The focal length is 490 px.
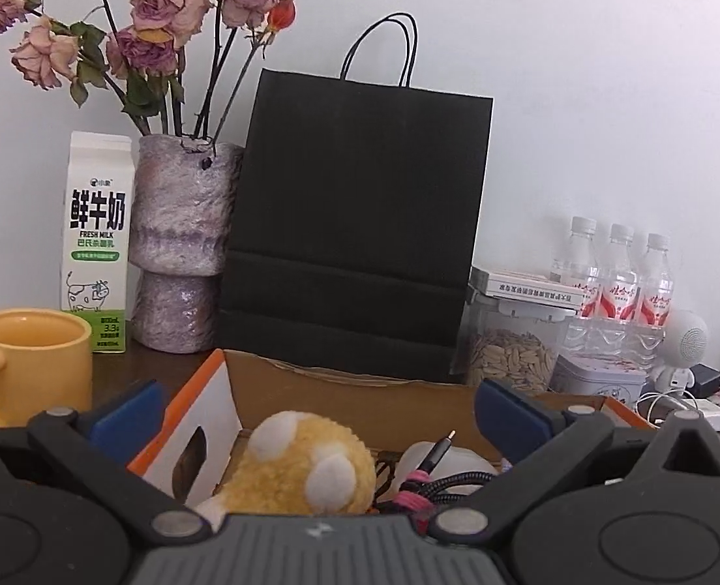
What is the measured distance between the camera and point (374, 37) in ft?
1.83

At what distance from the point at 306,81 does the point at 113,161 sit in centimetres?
22.2

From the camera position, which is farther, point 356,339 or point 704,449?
point 356,339

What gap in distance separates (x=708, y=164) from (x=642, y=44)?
20.7 cm

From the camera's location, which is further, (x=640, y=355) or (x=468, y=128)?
(x=640, y=355)

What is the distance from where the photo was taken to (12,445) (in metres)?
0.08

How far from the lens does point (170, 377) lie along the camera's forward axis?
1.517 ft

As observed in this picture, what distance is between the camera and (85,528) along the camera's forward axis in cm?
5.2

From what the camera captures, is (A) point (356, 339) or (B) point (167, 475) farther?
(A) point (356, 339)

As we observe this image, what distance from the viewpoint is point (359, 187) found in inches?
19.47

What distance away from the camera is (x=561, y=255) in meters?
0.60

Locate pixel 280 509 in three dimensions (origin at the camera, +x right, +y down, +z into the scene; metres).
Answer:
(-0.031, 0.089, 0.184)

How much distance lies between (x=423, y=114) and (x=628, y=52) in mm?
369

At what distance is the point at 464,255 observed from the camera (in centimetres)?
49.6

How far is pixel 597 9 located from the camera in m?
0.55

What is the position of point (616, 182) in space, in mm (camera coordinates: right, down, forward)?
(357, -144, 594)

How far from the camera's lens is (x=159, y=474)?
0.690 ft

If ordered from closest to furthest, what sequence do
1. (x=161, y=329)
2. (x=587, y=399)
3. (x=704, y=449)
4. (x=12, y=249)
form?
1. (x=704, y=449)
2. (x=587, y=399)
3. (x=161, y=329)
4. (x=12, y=249)

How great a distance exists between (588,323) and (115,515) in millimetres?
612

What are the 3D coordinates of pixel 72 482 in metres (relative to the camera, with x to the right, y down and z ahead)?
(-0.048, 0.033, 0.068)

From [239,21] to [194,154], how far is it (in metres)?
0.15

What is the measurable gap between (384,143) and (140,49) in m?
0.26

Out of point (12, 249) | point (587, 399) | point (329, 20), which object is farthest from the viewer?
point (12, 249)
